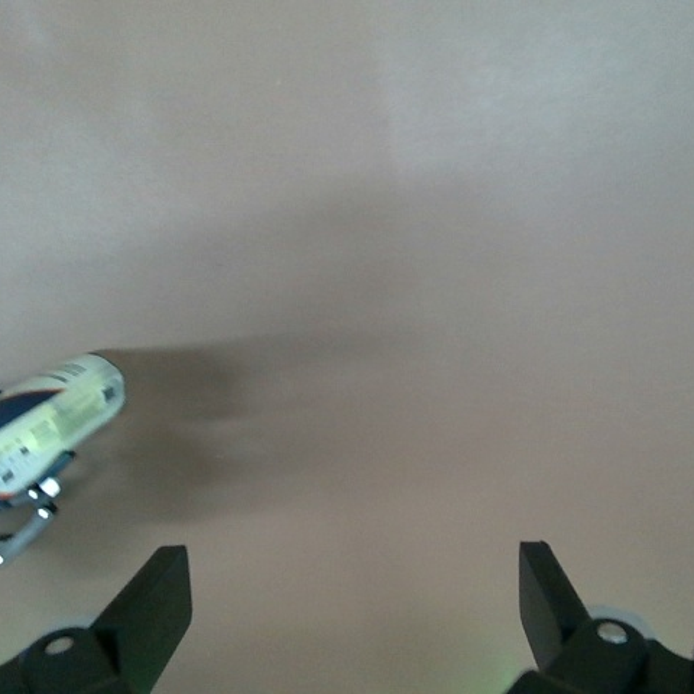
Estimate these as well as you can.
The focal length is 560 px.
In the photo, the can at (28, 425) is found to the left of the gripper.
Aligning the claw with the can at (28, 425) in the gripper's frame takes 10.8 in left and 1.3 in down.
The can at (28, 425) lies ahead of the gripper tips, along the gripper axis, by 10.8 in.
